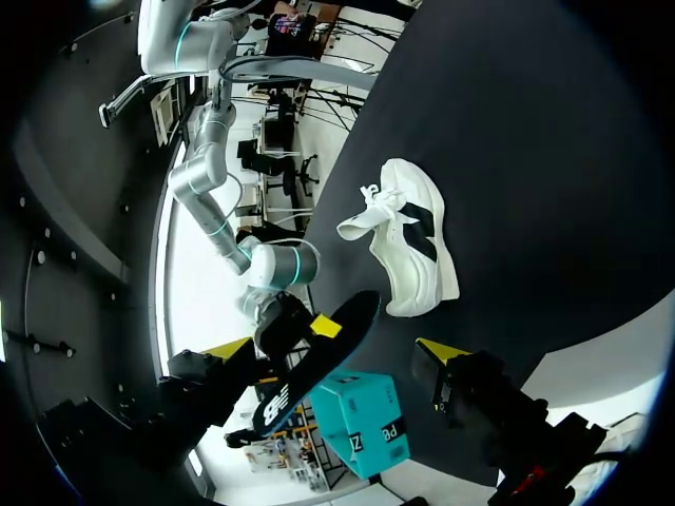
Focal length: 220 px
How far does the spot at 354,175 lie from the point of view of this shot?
0.618 m.

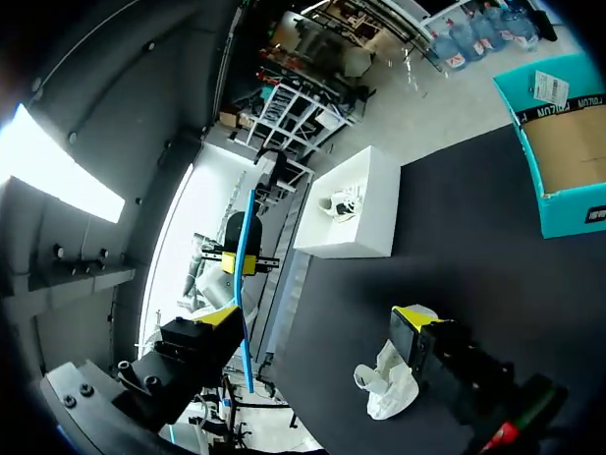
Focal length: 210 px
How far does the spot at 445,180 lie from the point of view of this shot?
0.437 m.

